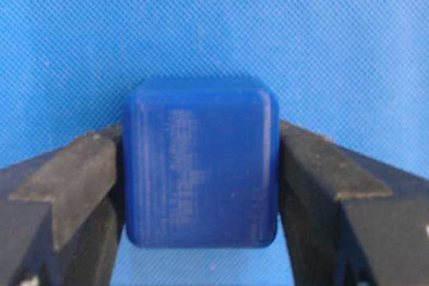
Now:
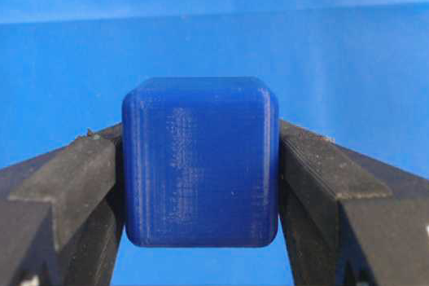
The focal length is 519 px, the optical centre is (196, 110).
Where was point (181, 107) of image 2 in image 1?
moved
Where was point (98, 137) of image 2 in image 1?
on the gripper
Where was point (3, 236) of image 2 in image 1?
on the gripper
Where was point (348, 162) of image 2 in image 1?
on the gripper
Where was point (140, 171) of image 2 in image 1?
moved
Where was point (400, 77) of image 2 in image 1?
out of view
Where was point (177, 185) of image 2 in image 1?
moved
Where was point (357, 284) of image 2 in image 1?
on the gripper
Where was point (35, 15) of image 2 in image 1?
out of view
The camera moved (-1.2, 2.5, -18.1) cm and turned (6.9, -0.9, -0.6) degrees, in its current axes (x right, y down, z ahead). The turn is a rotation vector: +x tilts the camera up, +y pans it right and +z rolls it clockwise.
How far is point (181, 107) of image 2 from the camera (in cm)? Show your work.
Match in image 1: it moved, so can't triangulate
Depth by eye ≈ 12.4 cm
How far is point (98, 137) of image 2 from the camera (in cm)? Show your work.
Match in image 1: it moves with the camera, so can't triangulate
Depth by eye ≈ 13.6 cm
